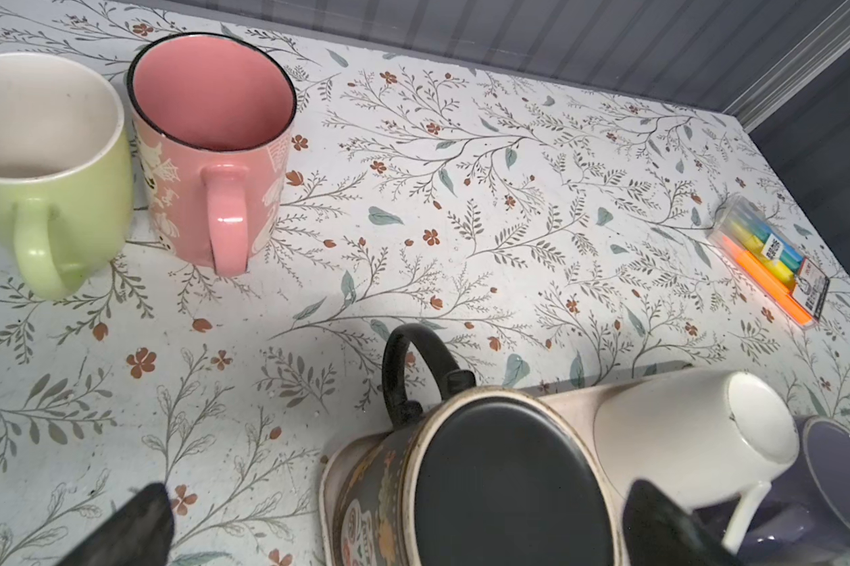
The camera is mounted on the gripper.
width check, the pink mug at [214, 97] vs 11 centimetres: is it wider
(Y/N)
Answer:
N
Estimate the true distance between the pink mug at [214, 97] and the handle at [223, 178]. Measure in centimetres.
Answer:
Approximately 9.5 centimetres.
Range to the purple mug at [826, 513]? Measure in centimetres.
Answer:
27.9 centimetres, roughly.
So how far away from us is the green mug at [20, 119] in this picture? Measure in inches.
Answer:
Maybe 10.1 inches.
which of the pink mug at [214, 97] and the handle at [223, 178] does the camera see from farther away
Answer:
Probably the pink mug.
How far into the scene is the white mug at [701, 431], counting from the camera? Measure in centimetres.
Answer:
27.4 centimetres.
